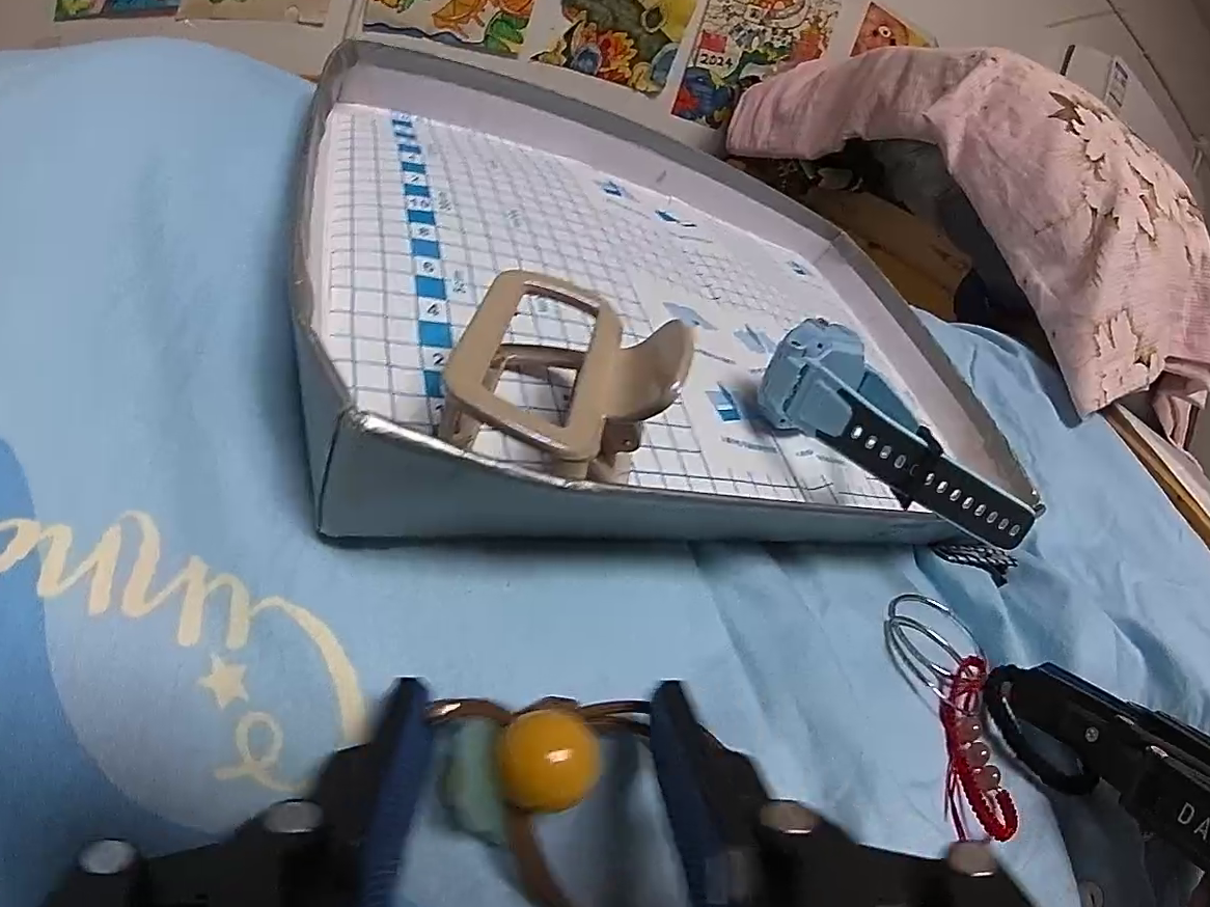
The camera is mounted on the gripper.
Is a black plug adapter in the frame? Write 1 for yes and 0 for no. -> 0
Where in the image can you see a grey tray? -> 603,529
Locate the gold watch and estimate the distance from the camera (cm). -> not visible
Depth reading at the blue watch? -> 18.9 cm
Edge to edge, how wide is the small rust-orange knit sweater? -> no small rust-orange knit sweater visible
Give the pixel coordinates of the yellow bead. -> 548,760
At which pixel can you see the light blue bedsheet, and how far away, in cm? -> 32,332, 10.6 cm
